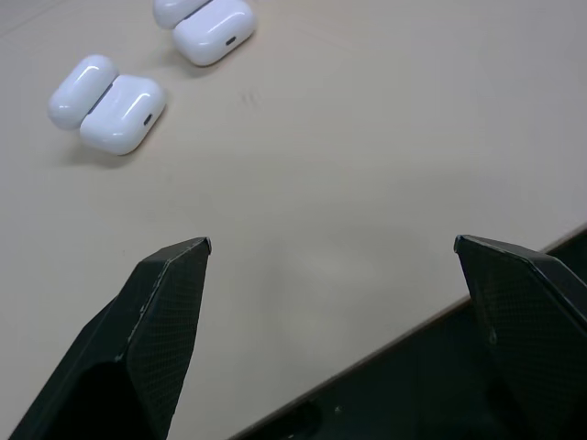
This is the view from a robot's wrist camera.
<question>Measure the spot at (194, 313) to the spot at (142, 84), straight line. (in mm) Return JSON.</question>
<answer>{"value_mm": 190}</answer>
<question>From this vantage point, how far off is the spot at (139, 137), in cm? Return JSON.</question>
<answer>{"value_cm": 22.0}</answer>
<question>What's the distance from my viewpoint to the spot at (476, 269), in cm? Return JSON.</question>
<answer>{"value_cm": 9.0}</answer>
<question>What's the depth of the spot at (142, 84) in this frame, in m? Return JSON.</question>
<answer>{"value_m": 0.225}</answer>
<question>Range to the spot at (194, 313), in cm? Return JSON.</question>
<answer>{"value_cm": 8.6}</answer>
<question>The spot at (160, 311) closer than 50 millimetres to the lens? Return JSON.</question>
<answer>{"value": false}</answer>
